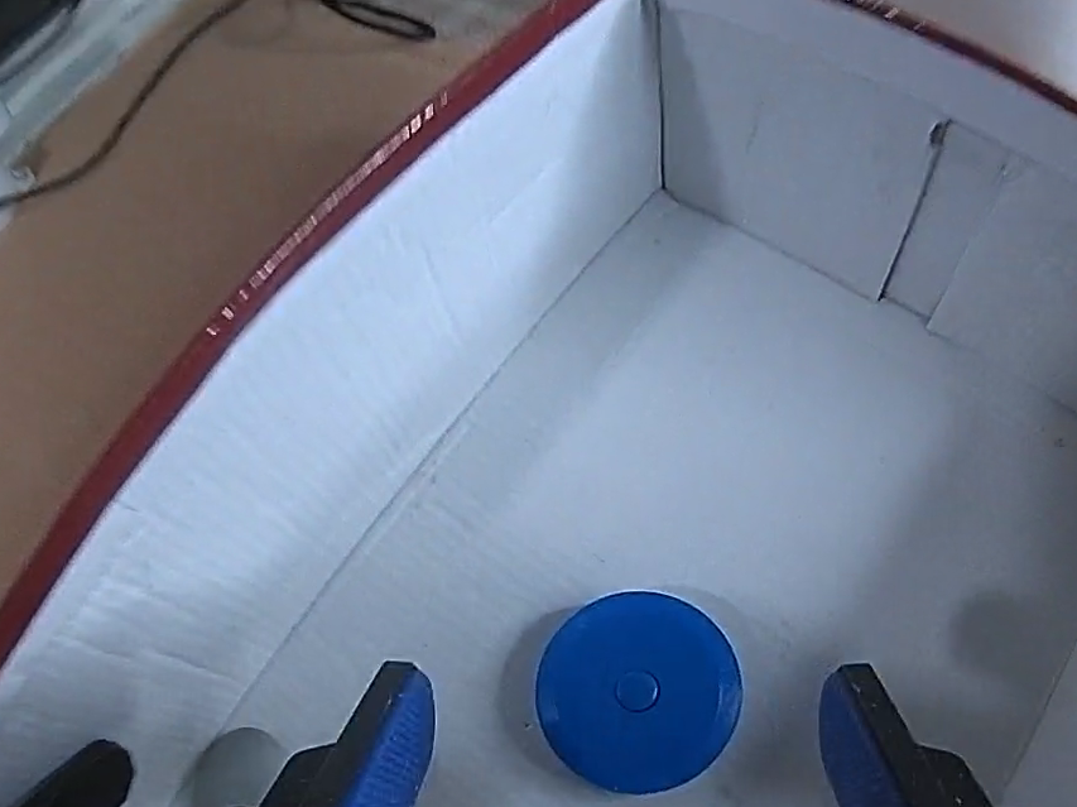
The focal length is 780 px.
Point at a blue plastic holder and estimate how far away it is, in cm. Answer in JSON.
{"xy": [636, 678], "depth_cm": 18.1}
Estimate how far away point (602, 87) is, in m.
0.189
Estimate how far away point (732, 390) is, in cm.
22.4
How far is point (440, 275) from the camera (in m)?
0.177
